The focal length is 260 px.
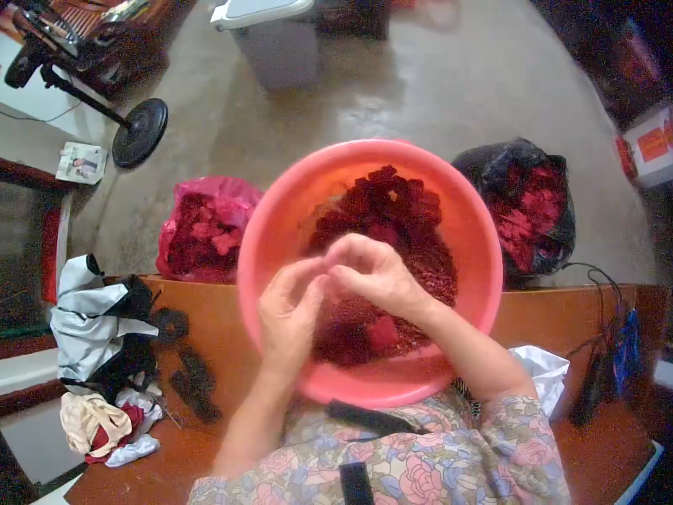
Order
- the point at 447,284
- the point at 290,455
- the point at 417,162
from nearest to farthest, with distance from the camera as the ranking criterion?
the point at 290,455
the point at 417,162
the point at 447,284

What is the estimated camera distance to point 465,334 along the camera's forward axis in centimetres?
25.5

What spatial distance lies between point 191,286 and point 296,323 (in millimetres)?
448

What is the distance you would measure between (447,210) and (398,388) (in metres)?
0.28

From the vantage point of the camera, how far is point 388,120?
2.749 ft

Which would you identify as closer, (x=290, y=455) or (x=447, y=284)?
(x=290, y=455)

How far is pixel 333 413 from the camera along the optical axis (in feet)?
0.93

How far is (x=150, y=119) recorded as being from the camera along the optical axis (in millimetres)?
871

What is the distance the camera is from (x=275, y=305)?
0.25 meters

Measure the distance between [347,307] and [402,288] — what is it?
155 mm

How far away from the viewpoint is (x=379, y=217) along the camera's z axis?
400 millimetres

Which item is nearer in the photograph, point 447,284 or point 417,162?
point 417,162

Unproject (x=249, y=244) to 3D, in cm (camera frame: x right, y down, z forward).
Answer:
(-10.4, -1.0, 29.9)

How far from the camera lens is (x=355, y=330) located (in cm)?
38.8

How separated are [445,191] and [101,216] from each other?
146.1cm

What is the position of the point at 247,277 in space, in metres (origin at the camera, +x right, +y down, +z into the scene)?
(-0.107, 0.030, 0.298)

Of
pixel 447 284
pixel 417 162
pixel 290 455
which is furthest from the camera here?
pixel 447 284

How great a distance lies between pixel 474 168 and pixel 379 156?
53.0 cm

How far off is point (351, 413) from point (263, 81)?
44.34 inches

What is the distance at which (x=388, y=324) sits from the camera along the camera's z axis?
40.0 cm

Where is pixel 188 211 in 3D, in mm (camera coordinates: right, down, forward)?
(-394, -114, 606)

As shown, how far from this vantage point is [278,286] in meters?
0.26
